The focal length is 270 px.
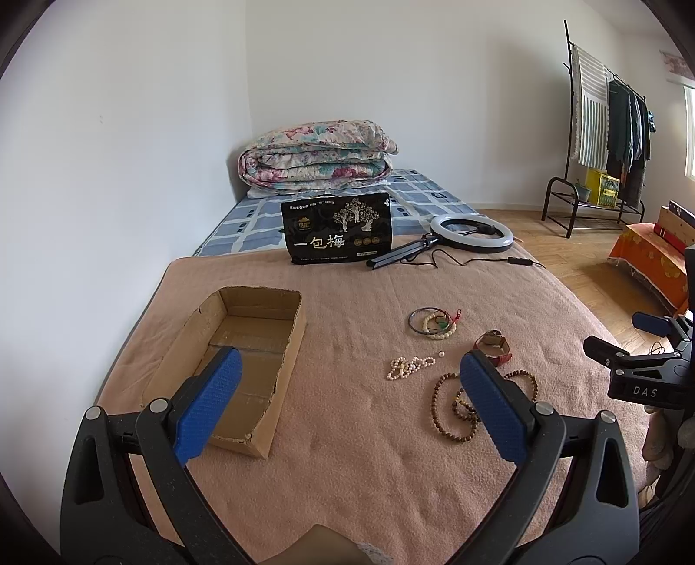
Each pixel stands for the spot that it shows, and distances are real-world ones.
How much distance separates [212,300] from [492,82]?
2.092 meters

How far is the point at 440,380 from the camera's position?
330 millimetres

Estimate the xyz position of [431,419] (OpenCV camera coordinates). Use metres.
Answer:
(0.103, 0.179, 0.285)

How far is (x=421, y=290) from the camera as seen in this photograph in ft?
1.689

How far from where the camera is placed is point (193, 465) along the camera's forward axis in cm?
22.6

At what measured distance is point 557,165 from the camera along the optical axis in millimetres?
1643

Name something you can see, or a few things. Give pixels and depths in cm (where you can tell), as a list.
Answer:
- wooden bead strands (451, 413)
- cardboard box (262, 368): 36.0 cm
- bed (347, 456): 25.3 cm

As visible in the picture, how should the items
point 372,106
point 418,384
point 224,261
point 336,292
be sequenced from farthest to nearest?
point 372,106, point 224,261, point 336,292, point 418,384

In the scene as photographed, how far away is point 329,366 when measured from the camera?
0.370 metres

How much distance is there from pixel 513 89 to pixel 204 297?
2248 millimetres

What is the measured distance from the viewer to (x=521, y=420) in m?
0.061

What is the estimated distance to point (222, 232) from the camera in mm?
876

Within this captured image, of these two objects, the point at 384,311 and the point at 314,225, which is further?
the point at 314,225

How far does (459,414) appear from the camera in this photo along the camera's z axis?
0.285m

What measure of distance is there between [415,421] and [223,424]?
0.242m

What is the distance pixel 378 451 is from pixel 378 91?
1.753 metres

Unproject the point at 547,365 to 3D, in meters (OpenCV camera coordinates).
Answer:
(0.315, 0.145, 0.322)

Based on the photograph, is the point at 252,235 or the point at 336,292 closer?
the point at 336,292
